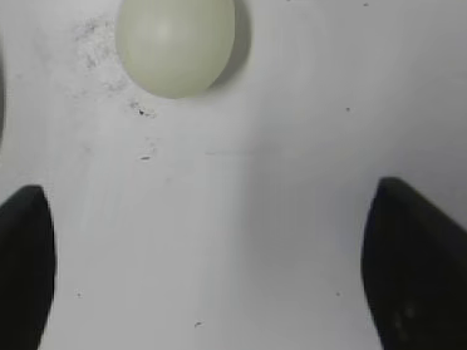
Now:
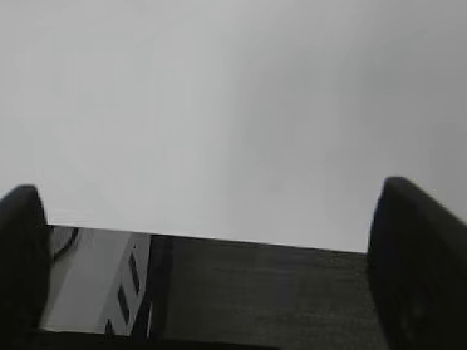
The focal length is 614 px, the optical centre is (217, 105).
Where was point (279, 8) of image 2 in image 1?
out of view
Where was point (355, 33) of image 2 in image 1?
out of view
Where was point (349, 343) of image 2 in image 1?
out of view
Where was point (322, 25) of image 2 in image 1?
out of view
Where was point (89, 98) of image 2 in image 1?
out of view
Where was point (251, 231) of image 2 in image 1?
out of view
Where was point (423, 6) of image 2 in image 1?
out of view
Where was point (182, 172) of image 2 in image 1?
out of view
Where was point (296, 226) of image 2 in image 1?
out of view
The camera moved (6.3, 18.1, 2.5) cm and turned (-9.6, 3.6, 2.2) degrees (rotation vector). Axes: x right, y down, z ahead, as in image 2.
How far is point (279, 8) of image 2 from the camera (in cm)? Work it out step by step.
Same point in image 1: out of view, so can't triangulate
Estimated depth ≈ 27.0 cm
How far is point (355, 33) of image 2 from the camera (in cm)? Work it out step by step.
Same point in image 1: out of view, so can't triangulate
Estimated depth ≈ 27.1 cm
